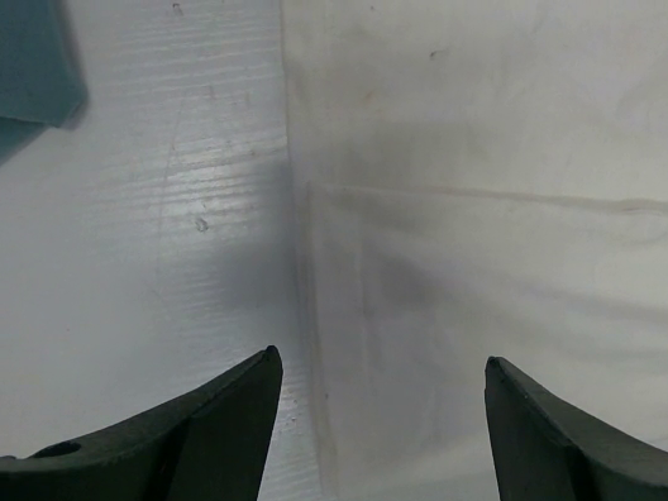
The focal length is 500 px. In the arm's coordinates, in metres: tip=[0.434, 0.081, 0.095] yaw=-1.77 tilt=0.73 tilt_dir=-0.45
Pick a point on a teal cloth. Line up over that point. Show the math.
Teal cloth: at (42, 91)
Spot straight below the gripper: (351, 315)
Gap right in the picture ≈ -0.109 m
Gap up in the picture ≈ 0.086 m
Picture right, in the arm's axes = (cos(yaw), sin(yaw)) = (cos(-1.77), sin(-1.77)) = (-0.198, -0.980)
Picture up, in the arm's axes = (-sin(yaw), cos(yaw)) = (0.980, -0.198)
Move = gap right × picture right + gap up × picture up = -0.109 × (-0.198, -0.980) + 0.086 × (0.980, -0.198) = (0.106, 0.090) m
Goal = tip + move = (0.434, 0.081) + (0.106, 0.090) = (0.540, 0.171) m
Length of the move = √(0.106² + 0.090²) = 0.139 m
Lined up already (within 0.02 m)? 0.139 ≥ 0.02, so no
